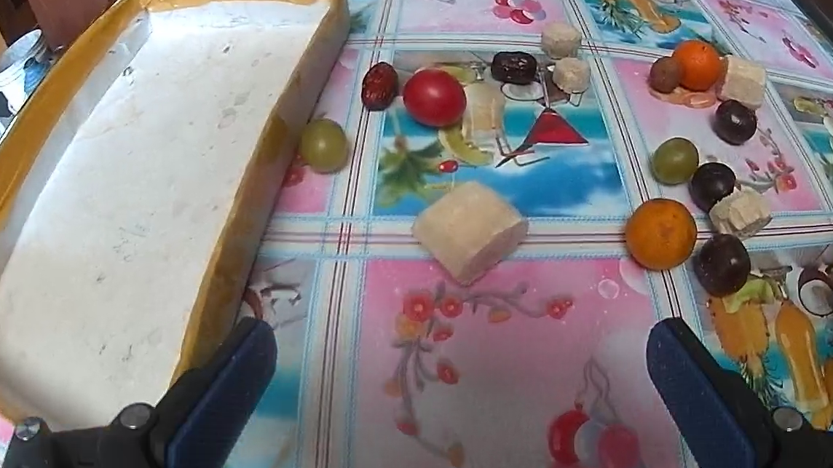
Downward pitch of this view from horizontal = 58 deg
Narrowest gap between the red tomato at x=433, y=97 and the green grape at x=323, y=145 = 35 millimeters
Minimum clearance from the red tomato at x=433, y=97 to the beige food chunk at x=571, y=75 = 60 millimeters
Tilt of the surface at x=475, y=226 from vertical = 78 deg
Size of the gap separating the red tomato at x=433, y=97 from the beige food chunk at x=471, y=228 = 61 millimeters
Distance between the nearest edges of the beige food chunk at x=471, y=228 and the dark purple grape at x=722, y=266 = 81 millimeters
